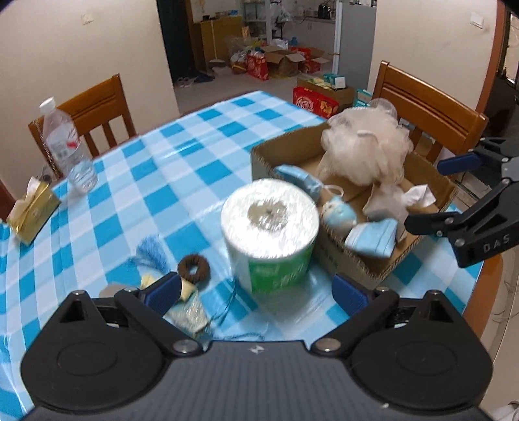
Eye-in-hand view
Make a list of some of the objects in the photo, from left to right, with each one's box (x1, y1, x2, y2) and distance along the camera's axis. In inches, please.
1. light blue cloth: [0, 92, 482, 421], 17.1 in
2. brown wooden chair: [29, 74, 136, 178], 26.6 in
3. clear plastic bottle: [40, 97, 98, 193], 12.7 in
4. brown hair tie: [177, 254, 210, 284], 11.8 in
5. white and green canister: [221, 179, 319, 293], 9.1 in
6. cardboard box: [247, 53, 269, 81], 110.0 in
7. cardboard box: [251, 123, 455, 289], 15.9 in
8. cardboard box: [262, 46, 305, 77], 106.6 in
9. cardboard box: [293, 87, 339, 119], 64.6 in
10. cardboard box: [297, 77, 355, 112], 64.9 in
11. crumpled white tissue: [317, 100, 413, 186], 11.6 in
12. gray refrigerator: [336, 1, 377, 89], 60.1 in
13. light blue cloth: [345, 218, 398, 258], 10.4 in
14. crumpled white tissue: [363, 184, 436, 242], 12.5 in

